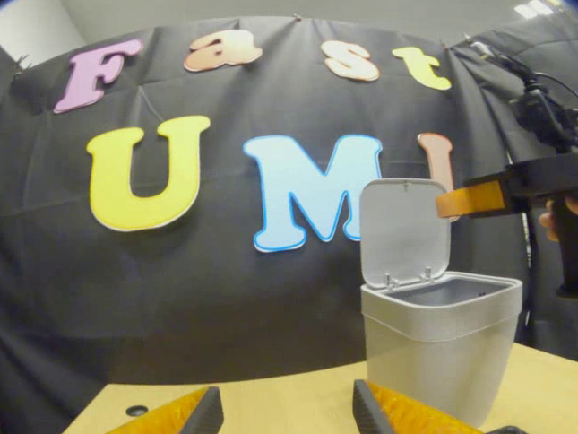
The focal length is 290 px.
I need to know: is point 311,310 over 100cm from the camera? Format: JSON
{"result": false}

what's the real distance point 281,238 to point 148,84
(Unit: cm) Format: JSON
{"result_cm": 64.4}

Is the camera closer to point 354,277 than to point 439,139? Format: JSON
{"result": true}

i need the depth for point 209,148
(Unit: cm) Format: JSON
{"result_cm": 69.9}

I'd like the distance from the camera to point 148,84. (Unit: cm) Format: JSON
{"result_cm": 68.5}

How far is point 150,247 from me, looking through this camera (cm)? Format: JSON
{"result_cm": 63.6}

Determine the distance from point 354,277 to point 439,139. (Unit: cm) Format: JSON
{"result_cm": 61.2}

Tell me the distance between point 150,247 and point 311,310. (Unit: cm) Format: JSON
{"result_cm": 44.6}

